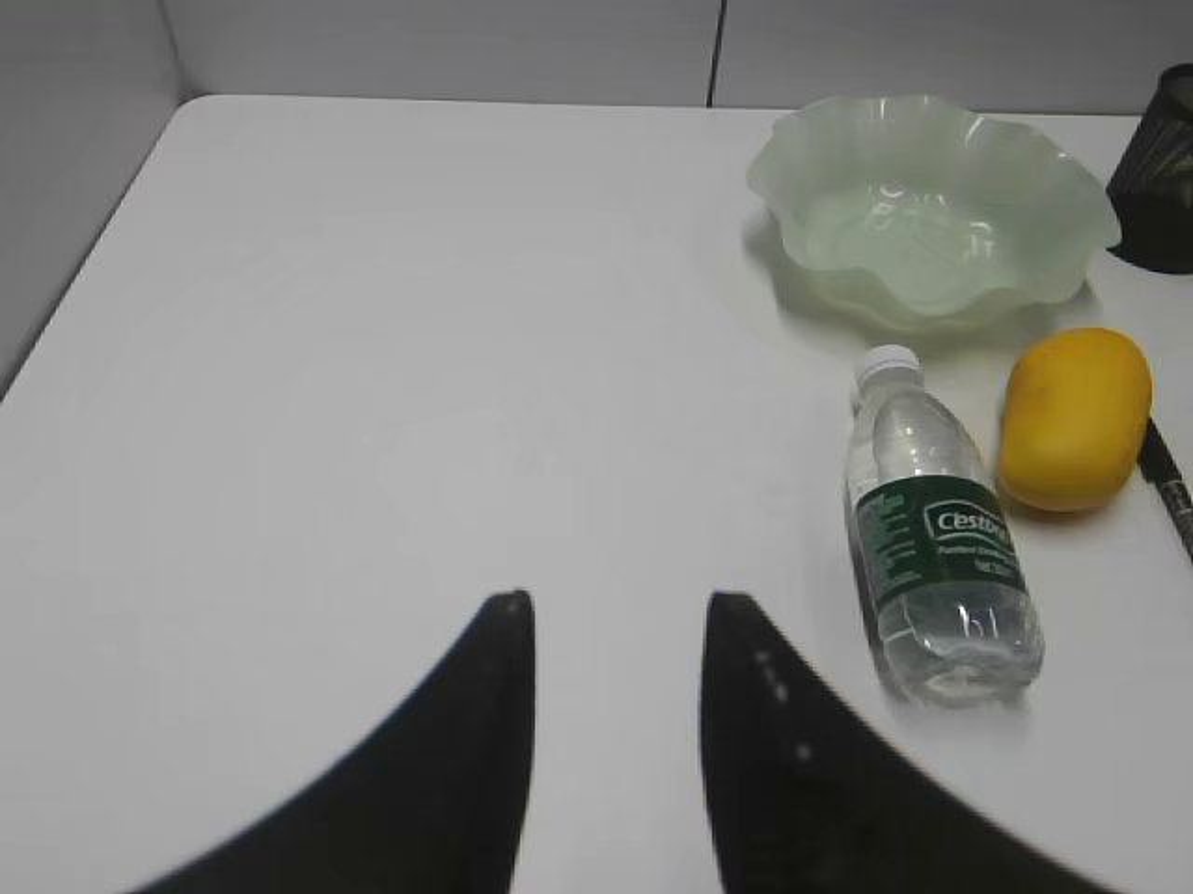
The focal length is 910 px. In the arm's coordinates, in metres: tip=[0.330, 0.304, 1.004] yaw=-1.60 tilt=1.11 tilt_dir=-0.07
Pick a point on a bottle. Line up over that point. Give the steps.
Bottle: pixel (955, 613)
Spot straight below the gripper: below the image
Error right in the image ≈ 0.148 m
Error up in the image ≈ 0.128 m
Image right, in the arm's axes = (cos(yaw), sin(yaw)) = (cos(-1.60), sin(-1.60)) = (-0.029, -1.000)
Image up, in the arm's axes = (-sin(yaw), cos(yaw)) = (1.000, -0.029)
Move = error right × image right + error up × image up = 0.148 × (-0.029, -1.000) + 0.128 × (1.000, -0.029) = (0.124, -0.152) m
Goal = tip + move = (0.330, 0.304) + (0.124, -0.152) = (0.454, 0.152) m
Length of the move = √(0.124² + (-0.152)²) = 0.196 m
Lined up before the move (within 0.02 m)? 0.196 ≥ 0.02, so no
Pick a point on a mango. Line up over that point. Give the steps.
Mango: pixel (1078, 390)
Spot straight below the gripper: below the image
Error right in the image ≈ 0.237 m
Error up in the image ≈ 0.250 m
Image right, in the arm's axes = (cos(yaw), sin(yaw)) = (cos(-1.60), sin(-1.60)) = (-0.029, -1.000)
Image up, in the arm's axes = (-sin(yaw), cos(yaw)) = (1.000, -0.029)
Move = error right × image right + error up × image up = 0.237 × (-0.029, -1.000) + 0.250 × (1.000, -0.029) = (0.243, -0.244) m
Goal = tip + move = (0.330, 0.304) + (0.243, -0.244) = (0.573, 0.060) m
Length of the move = √(0.243² + (-0.244)²) = 0.344 m
Lined up before the move (within 0.02 m)? 0.344 ≥ 0.02, so no
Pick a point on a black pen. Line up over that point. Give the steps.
Black pen: pixel (1158, 466)
Spot straight below the gripper: below the image
Error right in the image ≈ 0.294 m
Error up in the image ≈ 0.241 m
Image right, in the arm's axes = (cos(yaw), sin(yaw)) = (cos(-1.60), sin(-1.60)) = (-0.029, -1.000)
Image up, in the arm's axes = (-sin(yaw), cos(yaw)) = (1.000, -0.029)
Move = error right × image right + error up × image up = 0.294 × (-0.029, -1.000) + 0.241 × (1.000, -0.029) = (0.232, -0.301) m
Goal = tip + move = (0.330, 0.304) + (0.232, -0.301) = (0.562, 0.003) m
Length of the move = √(0.232² + (-0.301)²) = 0.380 m
Lined up before the move (within 0.02 m)? 0.380 ≥ 0.02, so no
